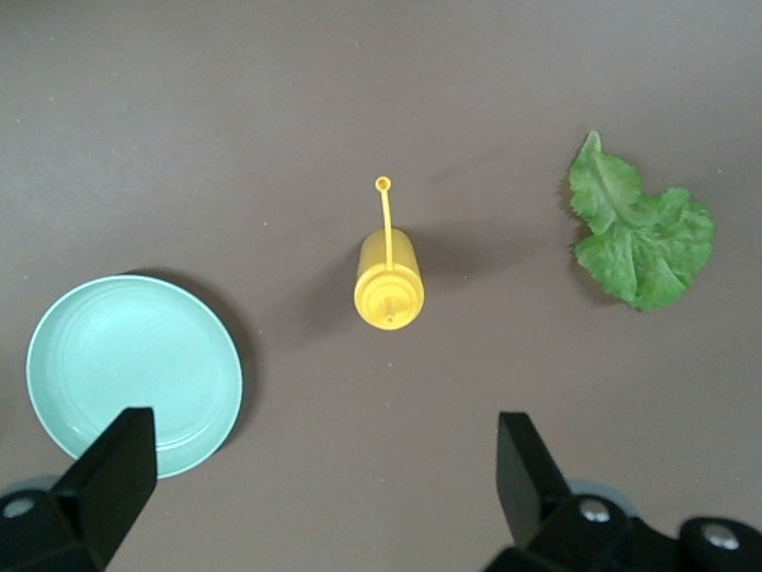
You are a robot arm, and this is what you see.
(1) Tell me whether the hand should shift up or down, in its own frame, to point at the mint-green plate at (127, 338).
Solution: You'd move down.
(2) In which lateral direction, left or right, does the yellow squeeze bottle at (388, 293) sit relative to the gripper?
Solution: Pretty sure it's right.
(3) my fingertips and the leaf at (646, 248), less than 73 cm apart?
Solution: yes
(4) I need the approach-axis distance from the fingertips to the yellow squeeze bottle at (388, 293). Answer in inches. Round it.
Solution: 9 in in the pointing direction.
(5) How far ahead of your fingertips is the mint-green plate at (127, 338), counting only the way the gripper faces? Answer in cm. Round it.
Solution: The mint-green plate at (127, 338) is 38 cm ahead.
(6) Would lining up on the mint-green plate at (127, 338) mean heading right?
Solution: no
